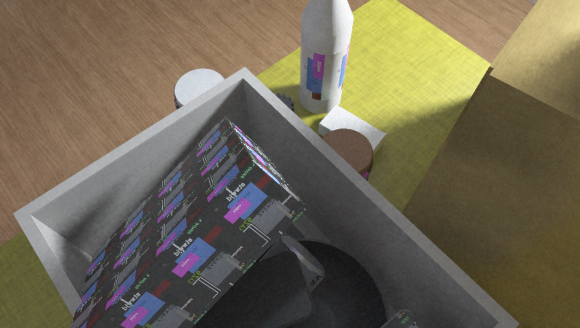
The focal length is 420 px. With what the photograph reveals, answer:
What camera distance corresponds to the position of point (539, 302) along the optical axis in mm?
456

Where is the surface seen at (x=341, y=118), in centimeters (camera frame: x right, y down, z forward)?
(8.8, -7.8, 71.2)

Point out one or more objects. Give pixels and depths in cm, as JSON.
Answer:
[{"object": "box", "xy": [189, 237], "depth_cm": 31.9}, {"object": "phone", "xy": [264, 297], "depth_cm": 42.3}]

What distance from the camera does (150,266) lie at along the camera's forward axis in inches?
12.60

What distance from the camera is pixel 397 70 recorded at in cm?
80.4

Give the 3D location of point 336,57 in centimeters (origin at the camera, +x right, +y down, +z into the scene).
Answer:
(7.0, -16.2, 63.2)

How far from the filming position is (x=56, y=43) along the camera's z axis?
2089 mm

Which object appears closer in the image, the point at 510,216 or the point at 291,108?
the point at 510,216

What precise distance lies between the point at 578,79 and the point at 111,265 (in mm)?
411

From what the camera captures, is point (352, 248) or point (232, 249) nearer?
point (232, 249)

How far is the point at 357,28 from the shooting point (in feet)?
2.818

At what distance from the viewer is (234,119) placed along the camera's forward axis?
0.564 m

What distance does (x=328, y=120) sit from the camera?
71.0cm

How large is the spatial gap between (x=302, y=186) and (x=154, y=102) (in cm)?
150.2

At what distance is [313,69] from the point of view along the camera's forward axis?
65.8cm

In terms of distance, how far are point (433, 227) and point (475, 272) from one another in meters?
0.078

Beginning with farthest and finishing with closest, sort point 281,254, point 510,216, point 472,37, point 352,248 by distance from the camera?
point 472,37 → point 352,248 → point 281,254 → point 510,216

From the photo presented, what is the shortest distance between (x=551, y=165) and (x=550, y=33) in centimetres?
9.8
